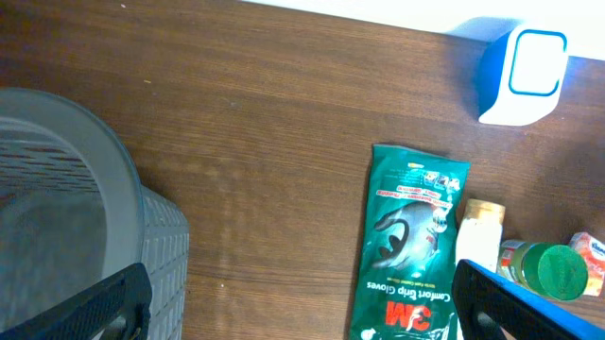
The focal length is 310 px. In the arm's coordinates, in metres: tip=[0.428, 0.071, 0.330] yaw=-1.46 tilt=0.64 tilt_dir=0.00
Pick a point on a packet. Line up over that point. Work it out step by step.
Packet: pixel (404, 310)
Spot straight below the gripper: (281, 238)
Error right in the image ≈ 0.163 m
Error up in the image ≈ -0.091 m
Image right, in the arm's axes = (cos(yaw), sin(yaw)) = (cos(-1.46), sin(-1.46)) = (0.111, -0.994)
Image up, in the arm's axes = (-sin(yaw), cos(yaw)) = (0.994, 0.111)
Move = error right · image right + error up · image up = 0.163 · (0.111, -0.994) + (-0.091) · (0.994, 0.111) = (-0.072, -0.172) m
Goal = tip + move = (0.428, 0.071) + (-0.072, -0.172) = (0.356, -0.101) m
Distance to move = √((-0.072)² + (-0.172)²) = 0.186 m
Lined up before moving (within 0.02 m)? 0.186 ≥ 0.02, so no
